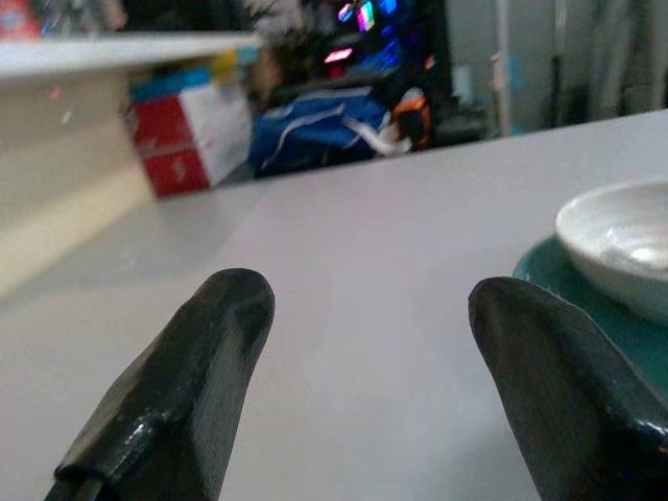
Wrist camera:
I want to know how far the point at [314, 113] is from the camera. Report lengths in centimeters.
84.0 cm.
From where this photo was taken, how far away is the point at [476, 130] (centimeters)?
80.7 cm.
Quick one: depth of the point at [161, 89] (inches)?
32.1 in.
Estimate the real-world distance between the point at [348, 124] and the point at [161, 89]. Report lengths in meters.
0.366 m.
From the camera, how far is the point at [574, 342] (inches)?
2.6 in.
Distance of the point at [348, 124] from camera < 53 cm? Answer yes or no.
No.
